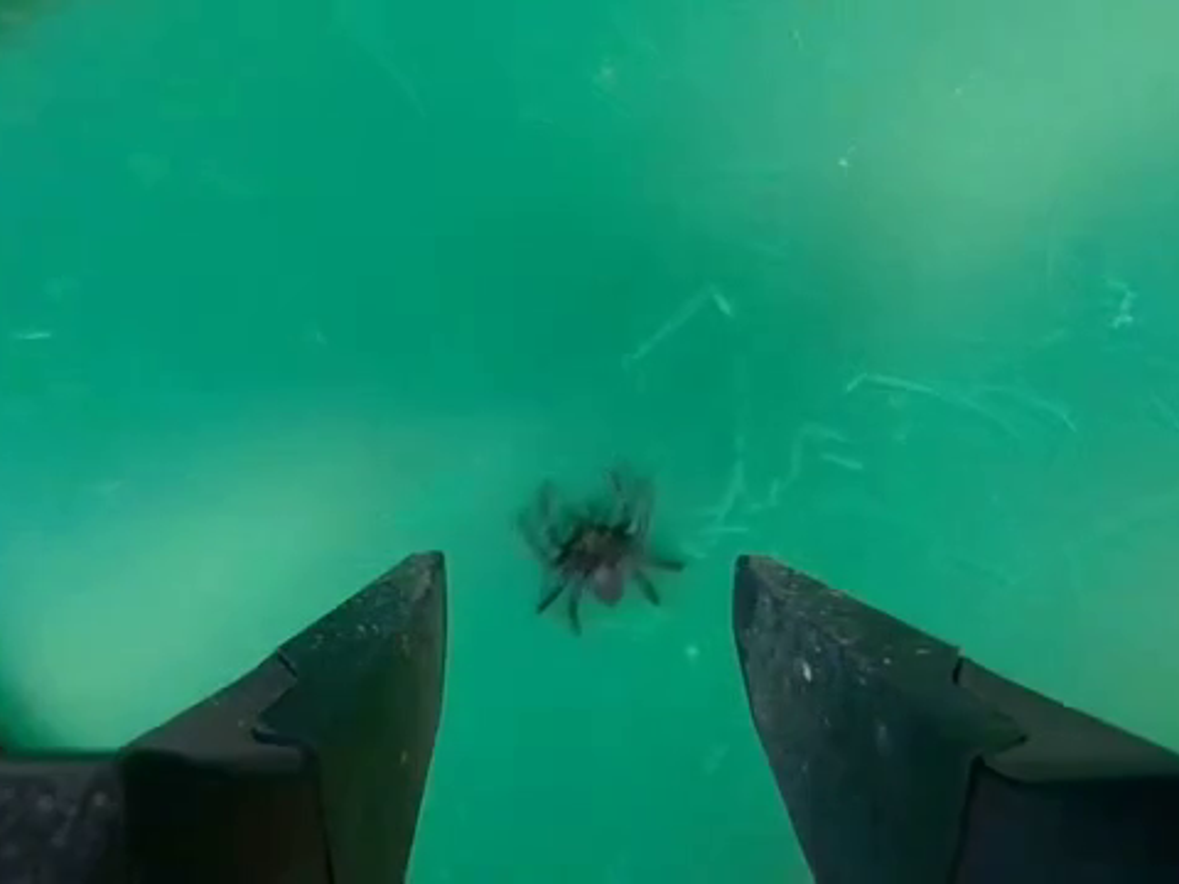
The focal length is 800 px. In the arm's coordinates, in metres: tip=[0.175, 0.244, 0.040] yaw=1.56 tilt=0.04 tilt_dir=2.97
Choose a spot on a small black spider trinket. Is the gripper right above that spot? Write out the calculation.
Small black spider trinket: pixel (593, 541)
Spot straight below the gripper: (572, 481)
Error right in the image ≈ 0.004 m
Error up in the image ≈ -0.013 m
Image right, in the arm's axes = (cos(yaw), sin(yaw)) = (cos(1.56), sin(1.56)) = (0.011, 1.000)
Image up, in the arm's axes = (-sin(yaw), cos(yaw)) = (-1.000, 0.011)
Move = error right × image right + error up × image up = 0.004 × (0.011, 1.000) + (-0.013) × (-1.000, 0.011) = (0.013, 0.004) m
Target = tip + move = (0.175, 0.244) + (0.013, 0.004) = (0.188, 0.248) m
Distance to move = √(0.013² + 0.004²) = 0.014 m
Lined up (within 0.02 m)? 0.014 < 0.02, so yes
